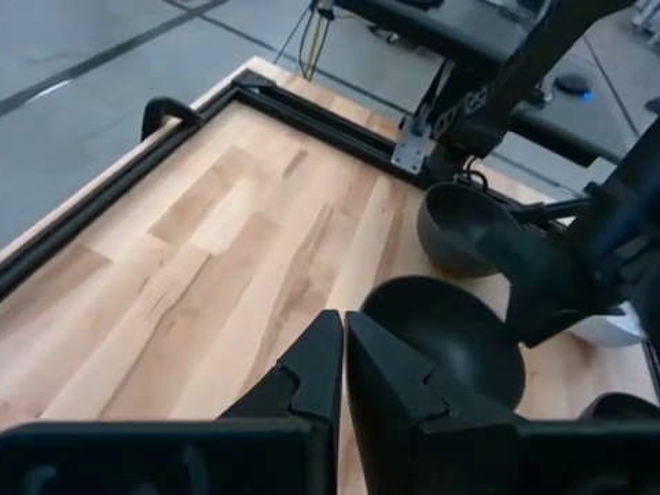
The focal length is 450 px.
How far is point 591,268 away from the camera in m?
0.336

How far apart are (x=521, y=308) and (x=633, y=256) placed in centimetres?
9.1

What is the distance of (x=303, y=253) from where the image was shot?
0.557 meters

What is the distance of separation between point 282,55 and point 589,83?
6.305 ft

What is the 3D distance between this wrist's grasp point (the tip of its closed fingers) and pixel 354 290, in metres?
0.435

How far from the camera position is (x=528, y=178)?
2682mm

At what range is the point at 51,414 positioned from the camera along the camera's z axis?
338 mm

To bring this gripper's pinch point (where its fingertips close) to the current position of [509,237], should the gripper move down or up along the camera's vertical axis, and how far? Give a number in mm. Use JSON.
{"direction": "up", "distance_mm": 28}

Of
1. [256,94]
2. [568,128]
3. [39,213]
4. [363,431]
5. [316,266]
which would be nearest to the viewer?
[363,431]

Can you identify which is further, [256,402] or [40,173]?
[40,173]

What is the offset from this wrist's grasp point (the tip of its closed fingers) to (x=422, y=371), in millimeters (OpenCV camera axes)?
(12, 0, -37)

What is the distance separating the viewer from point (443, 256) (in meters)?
0.594

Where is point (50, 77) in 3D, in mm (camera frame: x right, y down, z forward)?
(-1251, -760, 1905)

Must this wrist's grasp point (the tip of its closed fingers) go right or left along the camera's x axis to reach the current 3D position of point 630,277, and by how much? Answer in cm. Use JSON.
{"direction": "right", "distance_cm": 20.4}

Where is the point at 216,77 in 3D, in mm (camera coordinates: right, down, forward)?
(-610, -910, 2354)

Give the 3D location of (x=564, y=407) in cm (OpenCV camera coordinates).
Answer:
(27.3, 18.8, 53.3)

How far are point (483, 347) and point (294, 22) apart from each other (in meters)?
3.272

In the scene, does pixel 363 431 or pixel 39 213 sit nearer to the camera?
pixel 363 431

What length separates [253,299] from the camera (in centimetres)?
48.3

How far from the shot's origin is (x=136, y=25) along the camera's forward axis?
245.1 centimetres

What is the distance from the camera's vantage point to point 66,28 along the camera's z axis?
2.201 m

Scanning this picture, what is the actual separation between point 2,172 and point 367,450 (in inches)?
72.59

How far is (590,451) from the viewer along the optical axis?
0.036 metres

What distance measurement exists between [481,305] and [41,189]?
158.8cm

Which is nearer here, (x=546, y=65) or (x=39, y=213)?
(x=546, y=65)

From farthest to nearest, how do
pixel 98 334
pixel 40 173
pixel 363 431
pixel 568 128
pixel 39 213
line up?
pixel 40 173, pixel 39 213, pixel 568 128, pixel 98 334, pixel 363 431

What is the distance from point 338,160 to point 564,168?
2693 mm
